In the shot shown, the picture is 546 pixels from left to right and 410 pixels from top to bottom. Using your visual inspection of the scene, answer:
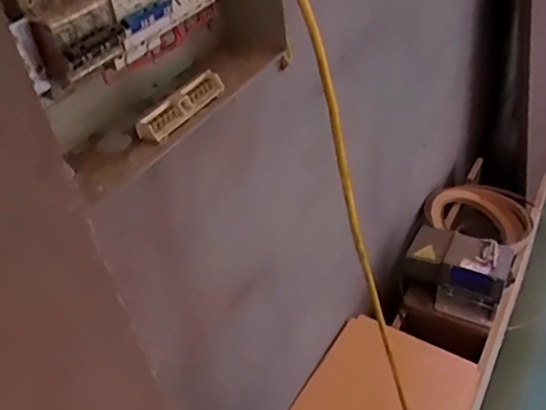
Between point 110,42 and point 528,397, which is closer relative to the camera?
point 110,42

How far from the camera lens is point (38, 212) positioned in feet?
0.81

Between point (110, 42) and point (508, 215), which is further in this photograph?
point (508, 215)

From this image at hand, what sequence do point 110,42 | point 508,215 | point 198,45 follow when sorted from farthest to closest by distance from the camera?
point 508,215 > point 198,45 > point 110,42

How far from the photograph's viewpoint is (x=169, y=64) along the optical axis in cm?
59.9

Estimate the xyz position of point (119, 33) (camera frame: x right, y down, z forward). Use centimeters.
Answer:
(-11.1, -12.4, 41.6)

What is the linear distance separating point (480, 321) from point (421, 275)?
17.0 centimetres

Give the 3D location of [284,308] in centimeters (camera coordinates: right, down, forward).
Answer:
(2.5, 22.7, 126.9)

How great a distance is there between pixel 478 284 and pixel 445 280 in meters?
0.08

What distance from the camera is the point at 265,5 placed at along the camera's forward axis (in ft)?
2.00

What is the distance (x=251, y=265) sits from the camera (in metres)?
1.20

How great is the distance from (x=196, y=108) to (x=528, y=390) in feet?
5.88

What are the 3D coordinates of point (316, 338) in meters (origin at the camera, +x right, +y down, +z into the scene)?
(0.098, 0.301, 1.307)

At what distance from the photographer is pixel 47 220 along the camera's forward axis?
0.820 feet

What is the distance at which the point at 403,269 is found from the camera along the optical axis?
1441 millimetres

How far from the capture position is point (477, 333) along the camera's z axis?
1366 mm

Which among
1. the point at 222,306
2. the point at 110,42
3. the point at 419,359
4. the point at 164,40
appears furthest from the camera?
the point at 419,359

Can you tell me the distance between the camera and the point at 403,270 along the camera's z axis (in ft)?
4.74

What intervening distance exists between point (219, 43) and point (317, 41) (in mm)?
146

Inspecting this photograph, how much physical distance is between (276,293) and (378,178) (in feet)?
2.46

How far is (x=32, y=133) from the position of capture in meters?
0.23

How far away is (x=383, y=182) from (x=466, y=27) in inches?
23.19
